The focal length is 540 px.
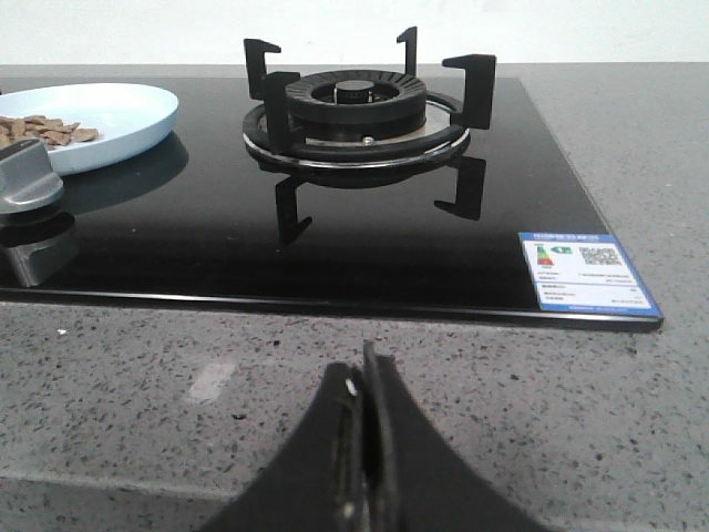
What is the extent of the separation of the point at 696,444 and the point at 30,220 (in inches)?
12.70

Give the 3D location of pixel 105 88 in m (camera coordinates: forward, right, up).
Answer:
(0.484, -0.216, 0.145)

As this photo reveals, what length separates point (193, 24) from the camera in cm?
68.6

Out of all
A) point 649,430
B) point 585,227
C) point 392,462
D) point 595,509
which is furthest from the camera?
point 585,227

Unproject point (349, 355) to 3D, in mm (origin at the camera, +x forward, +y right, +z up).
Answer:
(214, -1, -40)

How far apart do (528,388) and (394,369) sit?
106 millimetres

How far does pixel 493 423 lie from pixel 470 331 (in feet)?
0.156

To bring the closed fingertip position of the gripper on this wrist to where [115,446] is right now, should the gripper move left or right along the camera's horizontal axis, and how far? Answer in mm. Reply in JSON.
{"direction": "left", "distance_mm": 80}

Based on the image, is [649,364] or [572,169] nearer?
[649,364]

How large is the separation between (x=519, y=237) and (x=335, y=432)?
0.707ft

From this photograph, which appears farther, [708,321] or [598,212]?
[598,212]

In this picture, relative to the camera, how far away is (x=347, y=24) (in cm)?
67.0

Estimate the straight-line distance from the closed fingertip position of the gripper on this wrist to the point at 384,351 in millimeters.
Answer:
99

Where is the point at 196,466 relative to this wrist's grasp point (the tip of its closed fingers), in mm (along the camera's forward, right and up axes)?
(55, -51, -35)

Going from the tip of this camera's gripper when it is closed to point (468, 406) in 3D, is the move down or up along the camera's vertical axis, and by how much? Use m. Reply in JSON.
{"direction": "down", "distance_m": 0.021}

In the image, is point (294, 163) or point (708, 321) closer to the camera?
point (708, 321)

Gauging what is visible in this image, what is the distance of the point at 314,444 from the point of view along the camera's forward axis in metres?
0.081

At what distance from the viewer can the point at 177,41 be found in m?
0.699

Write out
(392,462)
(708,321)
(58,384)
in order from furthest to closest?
(708,321), (58,384), (392,462)

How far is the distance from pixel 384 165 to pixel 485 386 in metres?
0.196

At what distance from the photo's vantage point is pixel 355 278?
0.821ft

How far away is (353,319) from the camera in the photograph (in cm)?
23.3

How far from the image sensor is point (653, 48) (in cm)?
65.2

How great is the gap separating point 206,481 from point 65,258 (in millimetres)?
159

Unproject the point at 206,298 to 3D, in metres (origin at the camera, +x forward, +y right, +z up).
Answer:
(0.242, -0.064, -0.020)

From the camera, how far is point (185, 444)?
0.179m

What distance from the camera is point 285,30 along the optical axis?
2.230 ft
